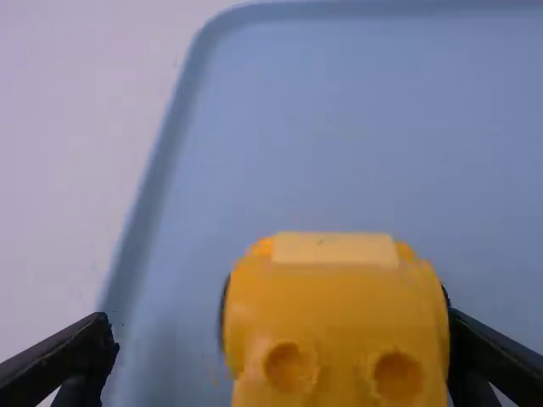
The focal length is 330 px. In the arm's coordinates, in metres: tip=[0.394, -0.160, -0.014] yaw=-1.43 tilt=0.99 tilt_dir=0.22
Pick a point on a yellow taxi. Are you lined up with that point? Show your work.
Yellow taxi: pixel (334, 313)
Going straight down, the gripper lands at: (275, 329)
Offset right in the picture ~ 0.016 m
Offset up in the picture ~ -0.001 m
Picture right, in the arm's axes = (cos(yaw), sin(yaw)) = (cos(-1.43), sin(-1.43)) = (0.140, -0.990)
Picture up, in the arm's axes = (-sin(yaw), cos(yaw)) = (0.990, 0.140)
Move = offset right * picture right + offset up * picture up = 0.016 * (0.140, -0.990) + (-0.001) * (0.990, 0.140) = (0.001, -0.016) m
Target = tip + move = (0.394, -0.160) + (0.001, -0.016) = (0.395, -0.176) m
Length of the move = sqrt(0.001**2 + (-0.016)**2) = 0.016 m
Lined up (within 0.02 m)? 0.016 < 0.02, so yes
